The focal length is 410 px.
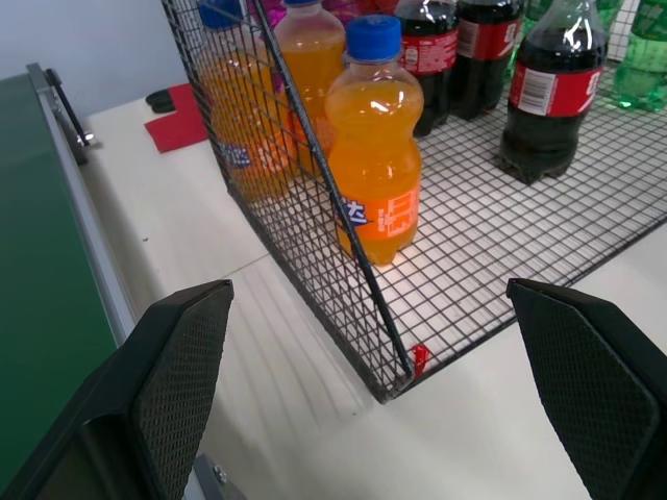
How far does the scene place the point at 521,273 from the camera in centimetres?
27.5

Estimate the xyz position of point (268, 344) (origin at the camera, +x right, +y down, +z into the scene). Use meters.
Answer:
(-0.042, 0.057, 0.257)

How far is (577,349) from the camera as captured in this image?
0.242 feet

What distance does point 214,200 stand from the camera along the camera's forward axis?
37.1cm

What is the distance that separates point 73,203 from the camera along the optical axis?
272mm

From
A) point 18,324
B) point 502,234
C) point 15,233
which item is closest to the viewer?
point 18,324

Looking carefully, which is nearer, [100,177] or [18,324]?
[18,324]

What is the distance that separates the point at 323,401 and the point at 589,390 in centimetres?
17.3

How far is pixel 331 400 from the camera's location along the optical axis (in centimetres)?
22.6

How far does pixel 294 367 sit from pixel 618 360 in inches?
7.85

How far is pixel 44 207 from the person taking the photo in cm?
26.8

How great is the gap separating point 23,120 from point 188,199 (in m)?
0.170

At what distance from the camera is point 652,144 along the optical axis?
0.363 m

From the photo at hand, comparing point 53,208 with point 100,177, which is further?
point 100,177

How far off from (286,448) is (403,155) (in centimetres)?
17.4

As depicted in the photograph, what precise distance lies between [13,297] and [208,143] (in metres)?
0.274

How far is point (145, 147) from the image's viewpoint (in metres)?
0.450

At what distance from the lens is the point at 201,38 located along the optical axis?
10.12 inches

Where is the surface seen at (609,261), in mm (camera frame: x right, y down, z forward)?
(185, 5, 274)

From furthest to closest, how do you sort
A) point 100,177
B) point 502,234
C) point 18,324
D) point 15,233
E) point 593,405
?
point 100,177 → point 502,234 → point 15,233 → point 18,324 → point 593,405

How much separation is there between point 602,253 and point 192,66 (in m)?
0.313

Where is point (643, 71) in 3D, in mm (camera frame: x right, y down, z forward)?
(287, -171, 376)

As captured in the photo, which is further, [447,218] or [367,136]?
[447,218]
